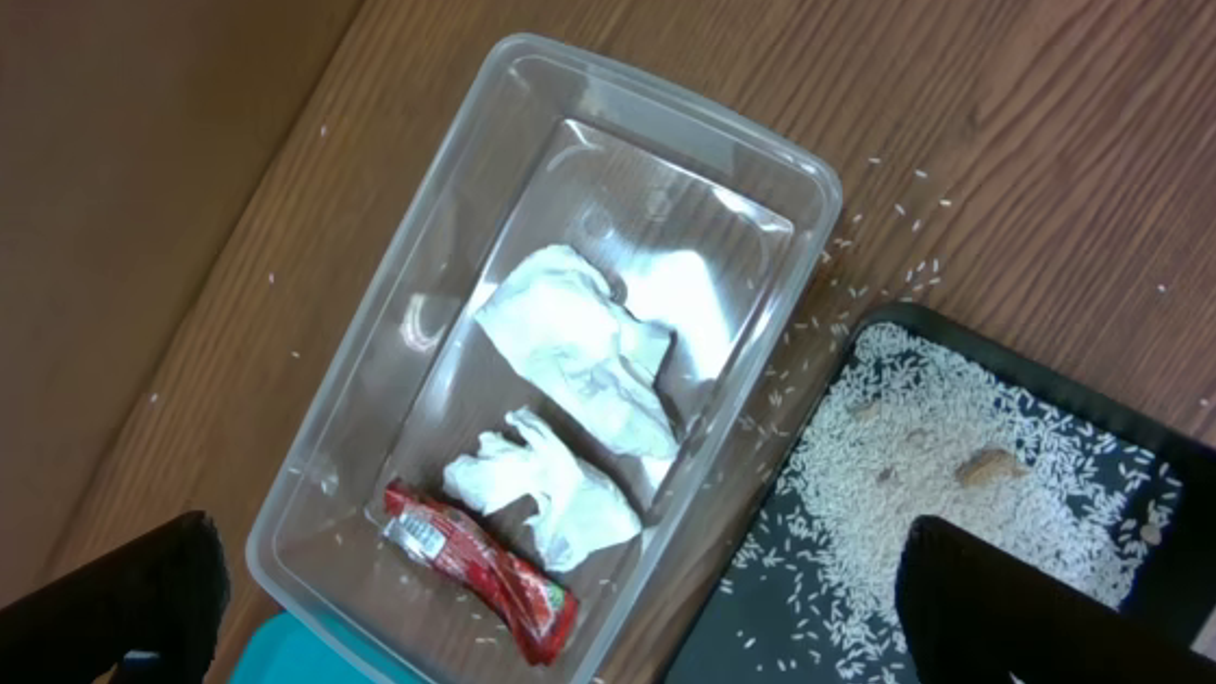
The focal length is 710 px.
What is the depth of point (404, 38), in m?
0.479
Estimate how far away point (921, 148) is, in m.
0.386
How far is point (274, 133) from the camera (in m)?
0.489
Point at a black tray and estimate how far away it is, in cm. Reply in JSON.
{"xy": [1188, 567], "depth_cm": 32.9}
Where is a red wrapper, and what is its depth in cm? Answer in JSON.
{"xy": [431, 528], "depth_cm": 42.3}
